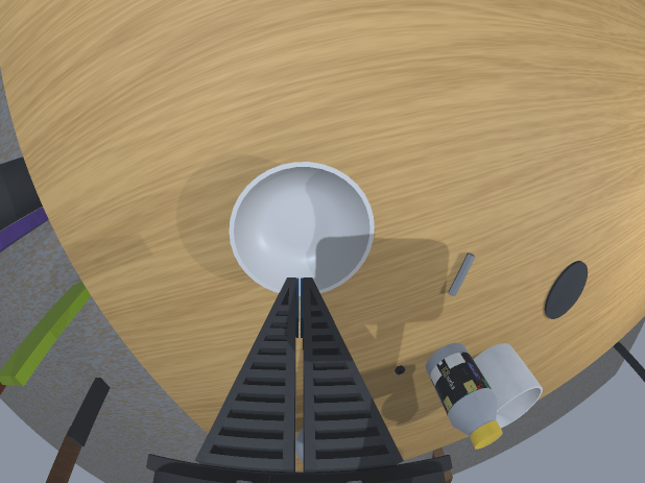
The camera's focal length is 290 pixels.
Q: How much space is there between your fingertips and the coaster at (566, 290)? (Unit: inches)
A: 14.0 inches
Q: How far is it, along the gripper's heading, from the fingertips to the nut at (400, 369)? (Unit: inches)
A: 1.2 inches
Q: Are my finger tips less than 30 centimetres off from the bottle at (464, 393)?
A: yes
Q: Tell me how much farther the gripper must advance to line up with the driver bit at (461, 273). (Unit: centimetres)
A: 5.8 centimetres
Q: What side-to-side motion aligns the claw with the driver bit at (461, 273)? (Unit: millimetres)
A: right: 142 millimetres
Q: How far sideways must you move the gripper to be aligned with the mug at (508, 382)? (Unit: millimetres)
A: right: 229 millimetres
